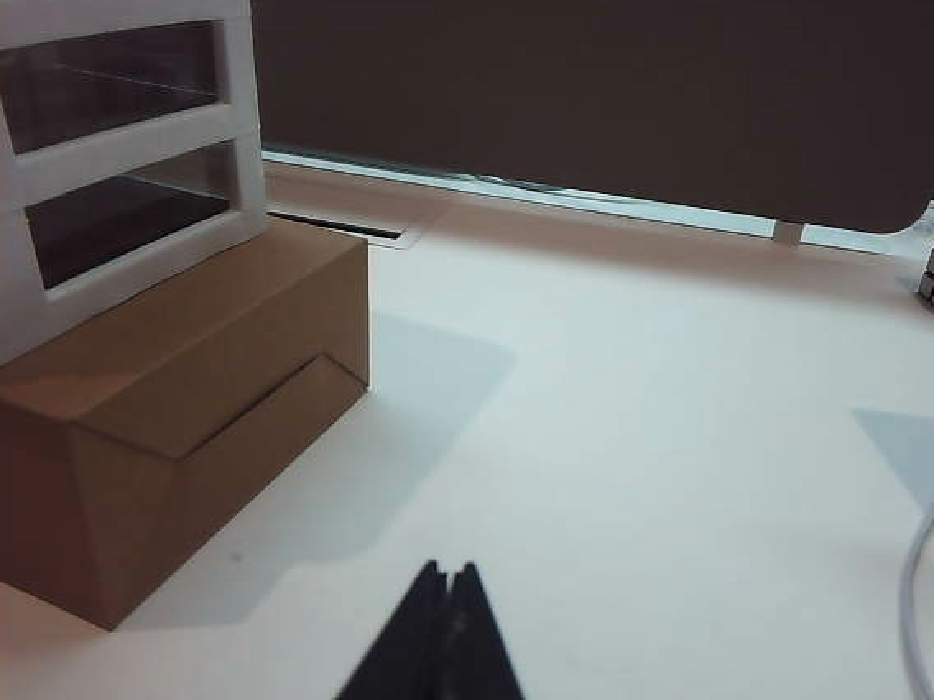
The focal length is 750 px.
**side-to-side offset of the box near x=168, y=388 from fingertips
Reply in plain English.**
For the fingers to line up with the box near x=168, y=388, the hand should shift 12 centimeters left.

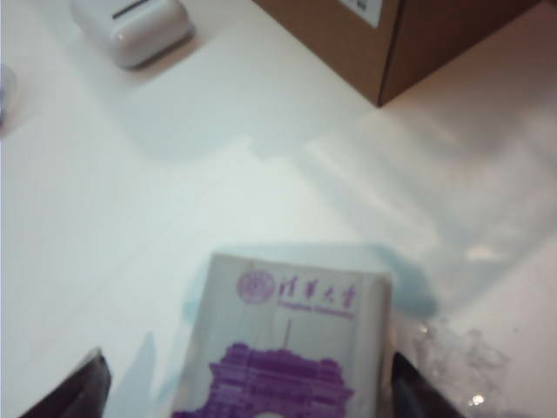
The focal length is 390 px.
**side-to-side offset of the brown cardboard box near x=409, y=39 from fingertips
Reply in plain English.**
For the fingers to line up with the brown cardboard box near x=409, y=39, the hand should shift 5 centimeters right.

